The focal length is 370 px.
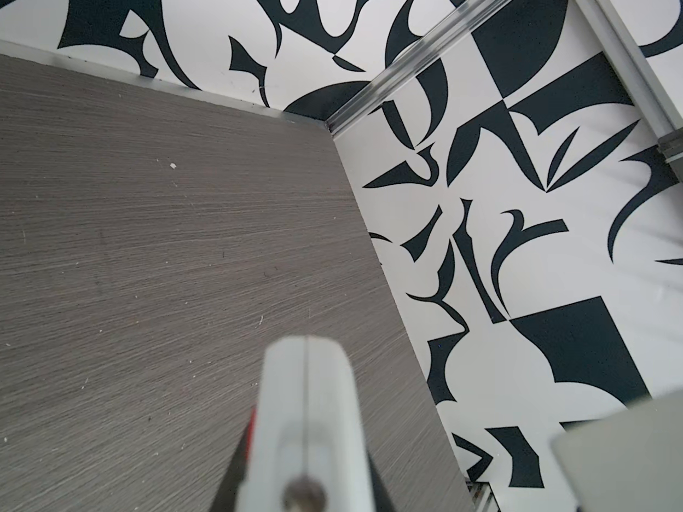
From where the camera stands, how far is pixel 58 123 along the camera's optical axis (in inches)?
13.33

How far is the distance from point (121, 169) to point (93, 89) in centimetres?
9.7

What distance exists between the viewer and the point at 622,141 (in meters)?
0.572

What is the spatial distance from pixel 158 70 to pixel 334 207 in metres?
0.354

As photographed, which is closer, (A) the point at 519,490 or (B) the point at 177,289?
(B) the point at 177,289

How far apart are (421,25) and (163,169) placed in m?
0.506

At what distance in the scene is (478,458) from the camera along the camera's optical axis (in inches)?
29.39

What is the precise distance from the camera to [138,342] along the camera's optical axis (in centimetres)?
33.5

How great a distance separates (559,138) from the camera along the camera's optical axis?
24.08 inches

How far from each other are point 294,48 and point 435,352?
0.584 metres

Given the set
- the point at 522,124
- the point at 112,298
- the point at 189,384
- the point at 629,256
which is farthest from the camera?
the point at 522,124

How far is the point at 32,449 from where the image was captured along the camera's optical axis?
9.97 inches

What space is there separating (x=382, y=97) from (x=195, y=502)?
698 mm

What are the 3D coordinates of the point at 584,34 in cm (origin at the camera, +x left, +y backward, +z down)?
(-35.6, -57.7, -31.0)

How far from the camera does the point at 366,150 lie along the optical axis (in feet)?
2.611

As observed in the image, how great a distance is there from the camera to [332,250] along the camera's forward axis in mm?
628

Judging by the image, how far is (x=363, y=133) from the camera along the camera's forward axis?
0.795 meters

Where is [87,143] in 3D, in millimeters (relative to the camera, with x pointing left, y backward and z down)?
(271, -355, -112)

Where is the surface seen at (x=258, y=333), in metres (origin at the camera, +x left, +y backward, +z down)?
(0.104, -0.450, 0.089)

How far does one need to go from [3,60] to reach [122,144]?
4.91 inches

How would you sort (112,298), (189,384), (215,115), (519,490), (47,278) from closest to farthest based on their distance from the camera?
(47,278), (112,298), (189,384), (215,115), (519,490)

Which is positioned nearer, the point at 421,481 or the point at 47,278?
the point at 47,278
